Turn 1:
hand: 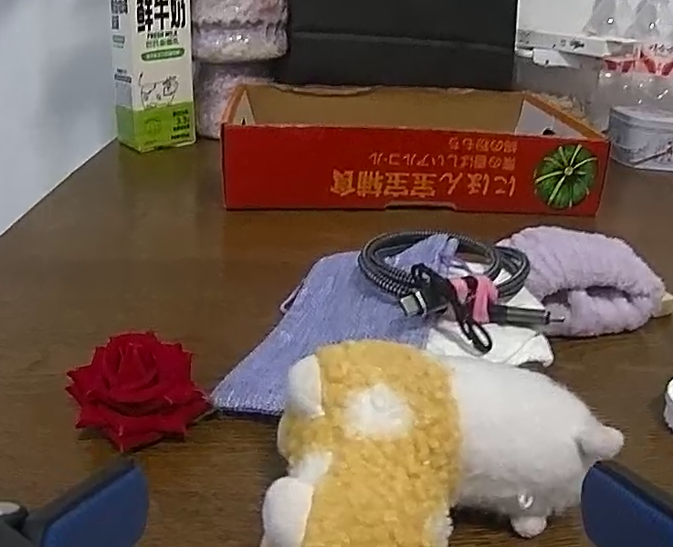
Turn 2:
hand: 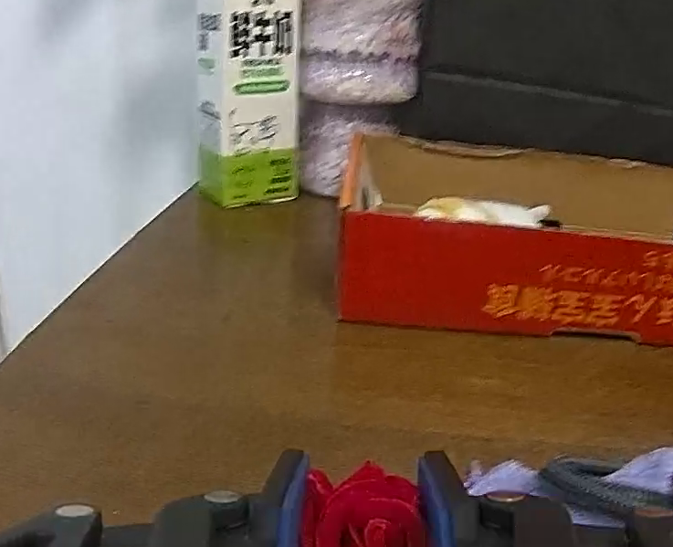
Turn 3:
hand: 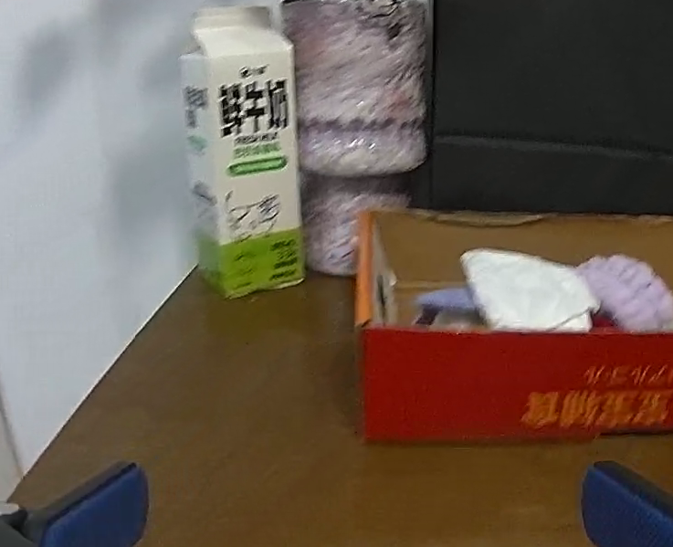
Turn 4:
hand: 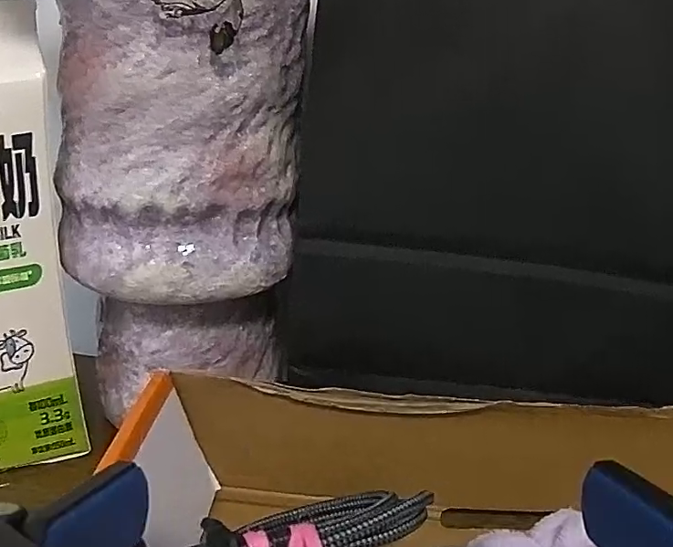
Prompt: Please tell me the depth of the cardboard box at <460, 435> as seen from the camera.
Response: That's 29.8 centimetres.

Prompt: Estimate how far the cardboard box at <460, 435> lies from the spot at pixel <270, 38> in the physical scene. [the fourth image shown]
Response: Close to 19.7 centimetres.

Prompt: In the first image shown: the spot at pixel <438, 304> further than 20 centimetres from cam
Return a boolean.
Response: True

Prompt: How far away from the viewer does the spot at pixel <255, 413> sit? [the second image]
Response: It's 32.3 centimetres away.

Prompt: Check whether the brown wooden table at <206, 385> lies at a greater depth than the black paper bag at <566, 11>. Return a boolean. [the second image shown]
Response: False

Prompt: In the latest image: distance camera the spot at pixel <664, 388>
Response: Its depth is about 29.6 centimetres.

